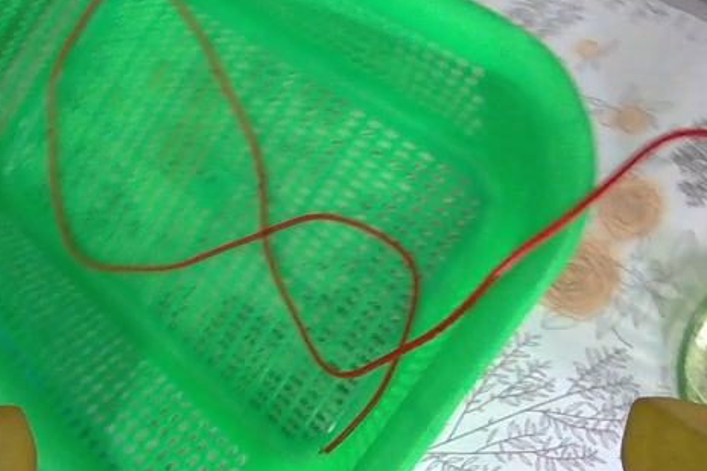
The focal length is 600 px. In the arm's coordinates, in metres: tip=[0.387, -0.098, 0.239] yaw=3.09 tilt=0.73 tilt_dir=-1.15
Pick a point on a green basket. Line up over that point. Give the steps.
Green basket: pixel (411, 116)
Going straight down, the gripper lands at: (462, 373)
Offset right in the picture ~ -0.033 m
Offset up in the picture ~ 0.125 m
Picture right, in the arm's axes = (cos(yaw), sin(yaw)) = (cos(3.09), sin(3.09)) = (-0.999, 0.052)
Picture up, in the arm's axes = (-sin(yaw), cos(yaw)) = (-0.052, -0.999)
Move = offset right * picture right + offset up * picture up = -0.033 * (-0.999, 0.052) + 0.125 * (-0.052, -0.999) = (0.026, -0.127) m
New position = tip + move = (0.387, -0.098) + (0.026, -0.127) = (0.413, -0.225) m
Length of the move = sqrt(0.026**2 + (-0.127)**2) = 0.130 m
Already lined up (within 0.02 m)? 0.130 >= 0.02, so no
